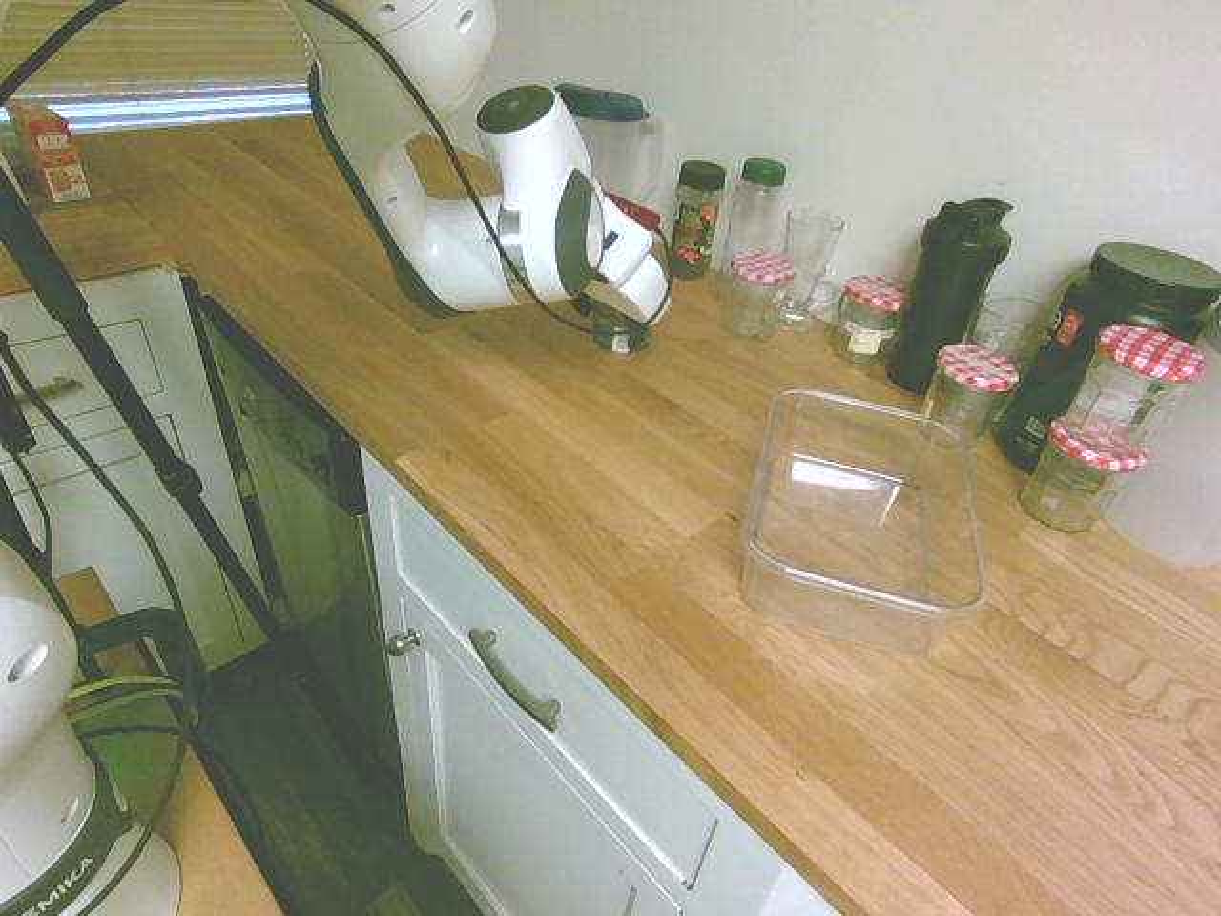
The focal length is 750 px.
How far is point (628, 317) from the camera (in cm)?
83.9
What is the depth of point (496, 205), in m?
0.617
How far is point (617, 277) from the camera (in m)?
0.721
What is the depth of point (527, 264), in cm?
61.2
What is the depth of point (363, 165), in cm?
54.4
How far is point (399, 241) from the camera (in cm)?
62.8
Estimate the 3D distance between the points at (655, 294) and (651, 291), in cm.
0.9
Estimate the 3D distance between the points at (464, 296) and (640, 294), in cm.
18.2
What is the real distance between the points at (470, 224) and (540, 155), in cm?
8.0
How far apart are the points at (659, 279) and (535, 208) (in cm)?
18.6
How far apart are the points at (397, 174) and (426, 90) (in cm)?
15.1
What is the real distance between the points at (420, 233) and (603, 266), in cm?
17.8
